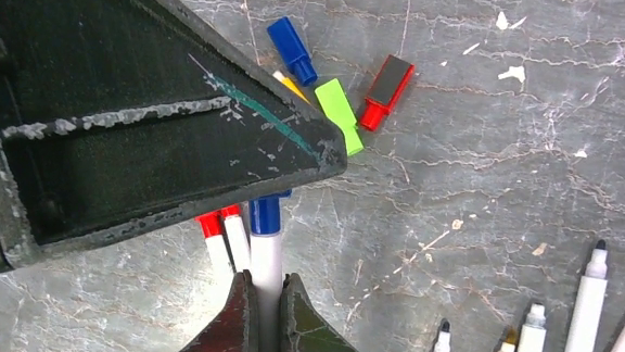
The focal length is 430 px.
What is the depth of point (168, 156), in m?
0.094
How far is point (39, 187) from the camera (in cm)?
8.0
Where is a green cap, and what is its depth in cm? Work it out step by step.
Location: (332, 97)
Edge pixels: (324, 83), (358, 151)
Size in pixels = √((358 − 324)² + (151 − 83)²) = 76 px
True size ≈ 3.6 cm
Depth = focal length × true size ÷ size in pixels = 430 × 3.6 ÷ 76 = 20.4 cm
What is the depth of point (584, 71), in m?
0.184
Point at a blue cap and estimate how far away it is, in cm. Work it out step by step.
Location: (285, 39)
Edge pixels: (276, 22), (310, 83)
Size in pixels = √((310 − 276)² + (83 − 22)²) = 70 px
True size ≈ 3.4 cm
Depth = focal length × true size ÷ size in pixels = 430 × 3.4 ÷ 70 = 20.9 cm
